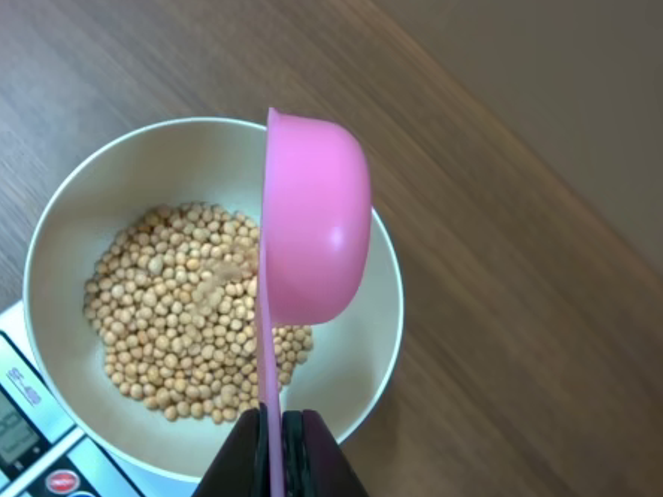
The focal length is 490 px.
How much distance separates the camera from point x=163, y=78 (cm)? 35.7 cm
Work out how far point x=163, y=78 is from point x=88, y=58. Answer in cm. 5.5 cm
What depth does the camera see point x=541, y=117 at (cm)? 44.5 cm
